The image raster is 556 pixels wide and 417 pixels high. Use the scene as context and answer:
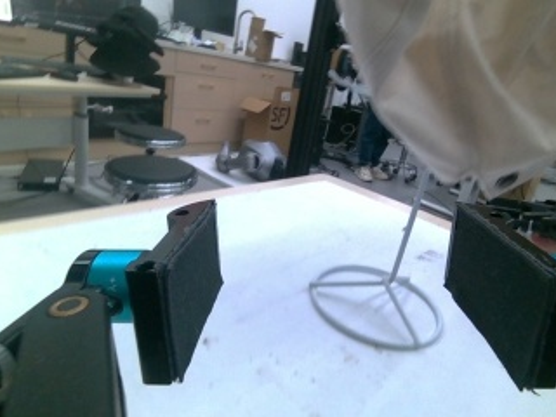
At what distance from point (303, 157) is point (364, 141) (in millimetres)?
2115

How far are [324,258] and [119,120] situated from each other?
271.4 centimetres

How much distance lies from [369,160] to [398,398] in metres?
3.473

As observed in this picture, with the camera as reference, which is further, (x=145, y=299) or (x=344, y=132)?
(x=344, y=132)

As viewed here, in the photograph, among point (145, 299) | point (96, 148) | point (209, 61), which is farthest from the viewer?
point (209, 61)

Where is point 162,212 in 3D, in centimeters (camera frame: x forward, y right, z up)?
(51.2, -15.4, -0.6)

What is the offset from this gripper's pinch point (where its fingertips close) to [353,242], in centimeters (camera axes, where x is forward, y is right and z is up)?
(41.2, 9.1, -4.0)

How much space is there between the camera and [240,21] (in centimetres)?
374.5

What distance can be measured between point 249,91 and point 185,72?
0.699 m

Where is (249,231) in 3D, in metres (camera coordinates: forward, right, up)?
(0.502, -0.037, -0.031)

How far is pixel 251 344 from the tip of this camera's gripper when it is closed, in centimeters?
22.1

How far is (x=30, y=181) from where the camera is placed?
2.074 metres

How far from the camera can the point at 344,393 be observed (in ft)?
0.894

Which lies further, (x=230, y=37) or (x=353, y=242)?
(x=230, y=37)

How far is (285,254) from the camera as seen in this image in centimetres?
46.0

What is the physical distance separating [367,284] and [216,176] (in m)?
2.407

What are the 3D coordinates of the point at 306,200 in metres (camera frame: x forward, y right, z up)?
(0.652, 0.050, 0.014)

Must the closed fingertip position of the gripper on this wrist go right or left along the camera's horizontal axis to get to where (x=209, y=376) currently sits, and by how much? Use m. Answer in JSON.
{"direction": "left", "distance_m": 0.064}

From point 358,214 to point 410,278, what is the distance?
0.660 feet

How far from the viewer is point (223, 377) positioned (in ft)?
0.887

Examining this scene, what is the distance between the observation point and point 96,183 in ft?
7.311

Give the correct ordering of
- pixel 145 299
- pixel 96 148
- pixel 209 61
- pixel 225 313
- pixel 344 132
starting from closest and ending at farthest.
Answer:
pixel 145 299
pixel 225 313
pixel 96 148
pixel 209 61
pixel 344 132

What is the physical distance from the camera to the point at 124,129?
6.099ft

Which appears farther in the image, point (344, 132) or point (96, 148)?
point (344, 132)

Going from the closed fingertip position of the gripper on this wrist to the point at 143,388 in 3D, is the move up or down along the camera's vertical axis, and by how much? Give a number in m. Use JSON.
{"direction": "down", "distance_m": 0.112}

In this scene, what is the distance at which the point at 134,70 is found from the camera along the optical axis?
1.665 metres

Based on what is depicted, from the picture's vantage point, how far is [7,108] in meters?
2.243
